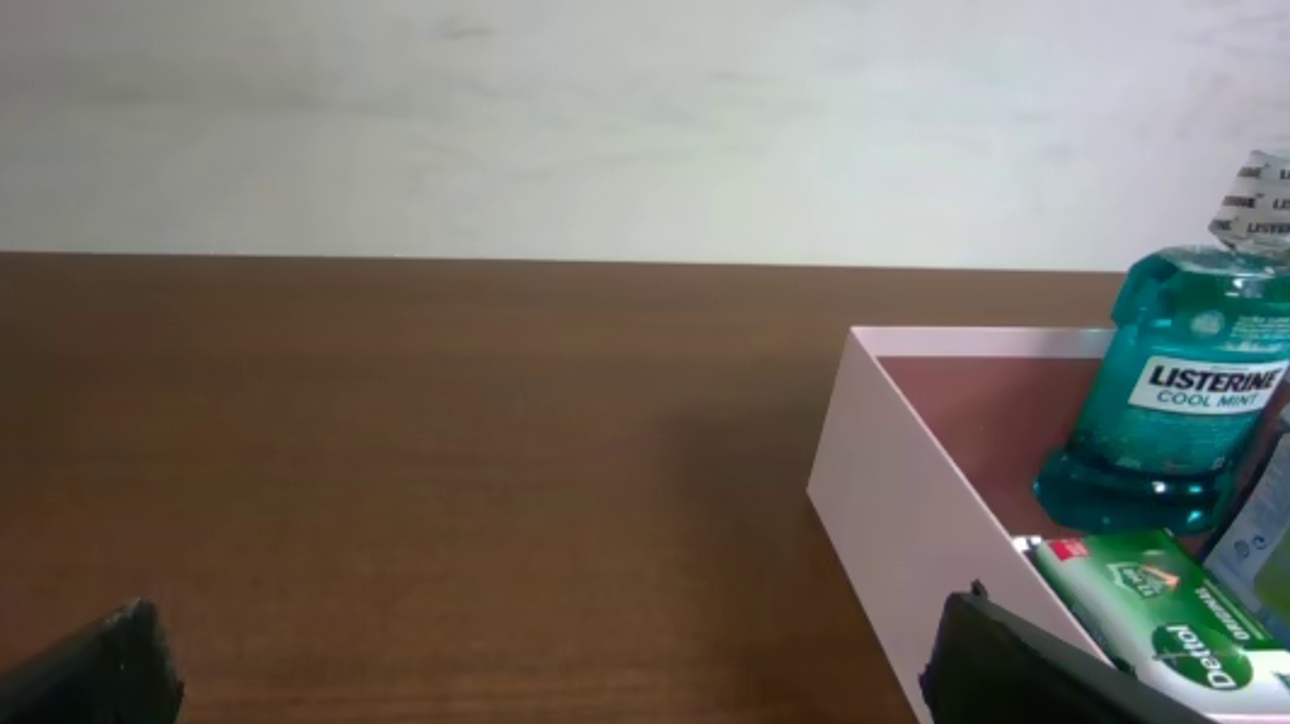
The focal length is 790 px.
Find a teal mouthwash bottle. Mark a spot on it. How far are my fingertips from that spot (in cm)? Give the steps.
Where the fingertips would meet: at (551, 640), depth ≈ 9.5 cm
Teal mouthwash bottle: at (1221, 311), depth ≈ 30.5 cm
Forward = object depth − fingertip depth = 30.5 − 9.5 = 21.0 cm
Right of the fingertips ≈ 26.0 cm
Down from the fingertips ≈ -5.4 cm
Distance = √(forward² + right² + down²) = √(21.0² + 26.0² + (-5.4)²) = 33.9 cm
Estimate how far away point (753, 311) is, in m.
0.563
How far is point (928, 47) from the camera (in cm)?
55.5
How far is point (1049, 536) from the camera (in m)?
0.365
